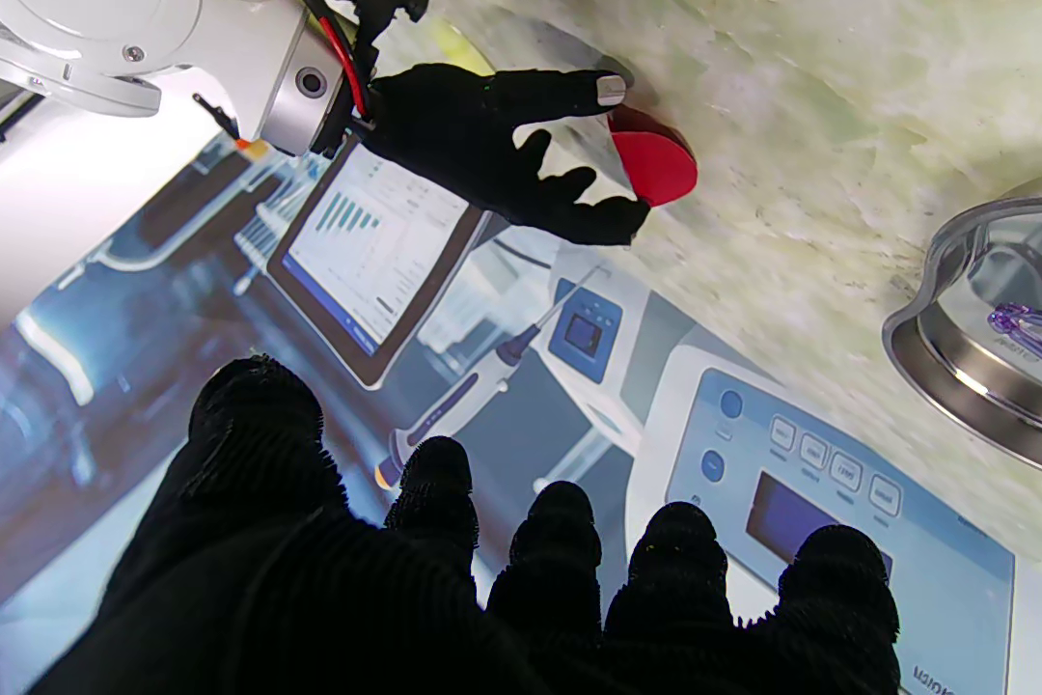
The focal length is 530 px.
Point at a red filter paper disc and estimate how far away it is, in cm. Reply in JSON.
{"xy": [654, 163], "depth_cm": 31.3}
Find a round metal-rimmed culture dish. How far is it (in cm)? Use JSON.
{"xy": [975, 376], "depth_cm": 26.1}
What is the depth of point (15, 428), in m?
0.95
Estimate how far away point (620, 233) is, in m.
0.33
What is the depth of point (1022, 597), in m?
0.48
